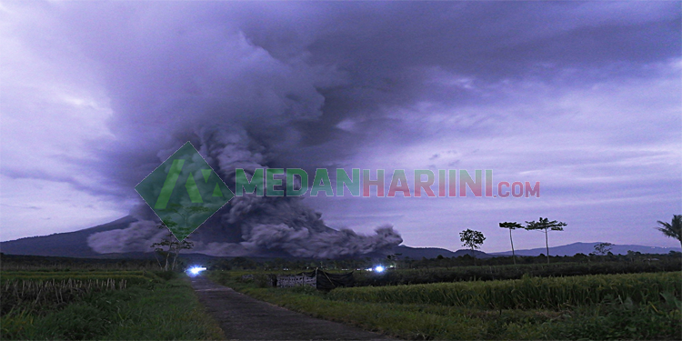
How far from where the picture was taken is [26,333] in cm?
920

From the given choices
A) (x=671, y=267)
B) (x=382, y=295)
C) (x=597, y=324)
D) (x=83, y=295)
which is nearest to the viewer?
(x=597, y=324)

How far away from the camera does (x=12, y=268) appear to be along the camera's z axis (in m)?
44.5

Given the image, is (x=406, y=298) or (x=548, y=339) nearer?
(x=548, y=339)

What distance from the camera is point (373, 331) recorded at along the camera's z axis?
11.7 meters

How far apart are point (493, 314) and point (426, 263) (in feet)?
224

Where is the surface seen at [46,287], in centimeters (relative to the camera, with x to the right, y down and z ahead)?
(-1339, 534, 1884)

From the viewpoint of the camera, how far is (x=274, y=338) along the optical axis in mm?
11117

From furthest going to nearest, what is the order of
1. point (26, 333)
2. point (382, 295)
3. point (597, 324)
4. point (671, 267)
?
point (671, 267), point (382, 295), point (26, 333), point (597, 324)

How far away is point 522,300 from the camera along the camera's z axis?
14906 millimetres

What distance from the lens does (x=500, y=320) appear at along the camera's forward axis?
10172mm

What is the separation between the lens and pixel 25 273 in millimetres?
31188

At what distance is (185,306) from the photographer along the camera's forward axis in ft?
55.1

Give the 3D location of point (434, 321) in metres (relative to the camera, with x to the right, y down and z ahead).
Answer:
(2.43, 3.94, 10.80)

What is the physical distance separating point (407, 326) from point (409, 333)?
19.8 inches

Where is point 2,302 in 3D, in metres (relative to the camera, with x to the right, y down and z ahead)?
(-11.64, 4.53, 14.23)

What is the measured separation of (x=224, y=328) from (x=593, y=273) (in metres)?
39.0

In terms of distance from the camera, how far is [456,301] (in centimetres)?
1694

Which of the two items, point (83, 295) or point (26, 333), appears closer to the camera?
point (26, 333)

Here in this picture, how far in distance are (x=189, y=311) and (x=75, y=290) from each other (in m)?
7.81

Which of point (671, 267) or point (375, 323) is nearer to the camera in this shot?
point (375, 323)

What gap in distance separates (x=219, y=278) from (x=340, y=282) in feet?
129

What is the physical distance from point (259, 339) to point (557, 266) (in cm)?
4030
